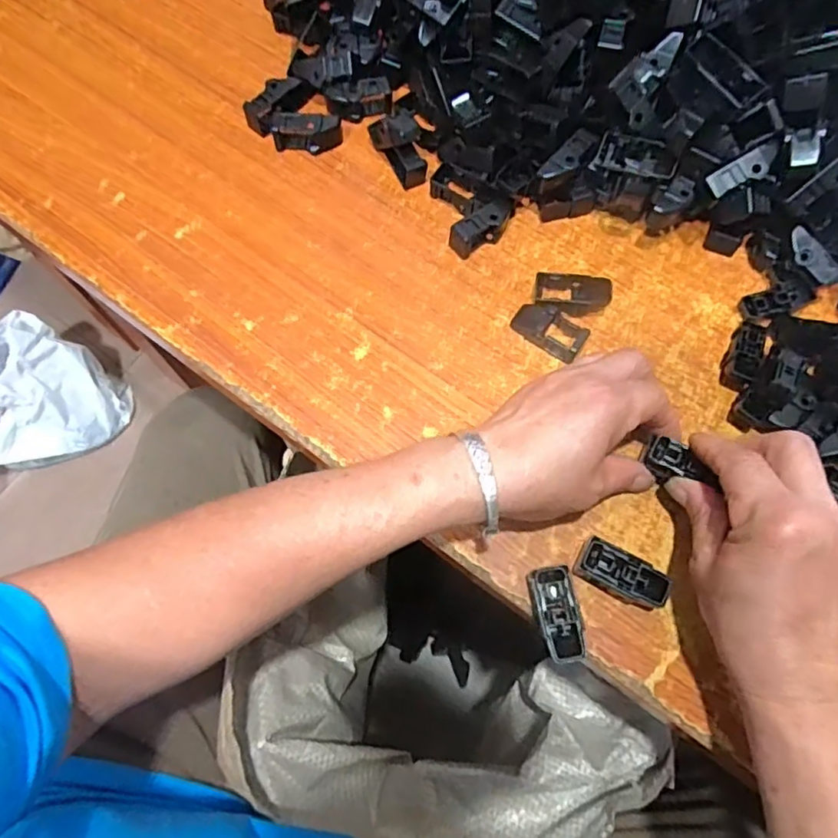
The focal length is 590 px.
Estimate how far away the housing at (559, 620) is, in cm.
33.0
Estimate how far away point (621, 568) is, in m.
0.328
